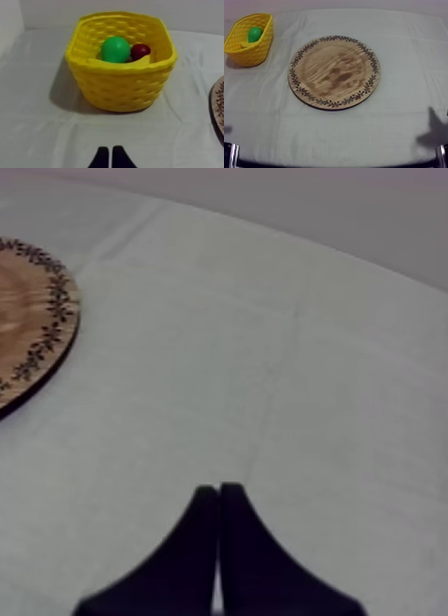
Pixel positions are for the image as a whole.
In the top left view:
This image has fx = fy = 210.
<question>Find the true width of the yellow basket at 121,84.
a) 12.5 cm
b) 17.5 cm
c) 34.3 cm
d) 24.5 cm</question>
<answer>b</answer>
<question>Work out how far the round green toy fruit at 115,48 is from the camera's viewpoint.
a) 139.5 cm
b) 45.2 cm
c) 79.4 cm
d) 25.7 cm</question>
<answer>b</answer>
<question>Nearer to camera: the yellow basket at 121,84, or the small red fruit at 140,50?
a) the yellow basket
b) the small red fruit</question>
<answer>a</answer>
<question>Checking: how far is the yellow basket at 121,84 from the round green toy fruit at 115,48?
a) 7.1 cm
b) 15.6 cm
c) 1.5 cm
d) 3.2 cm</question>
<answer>b</answer>
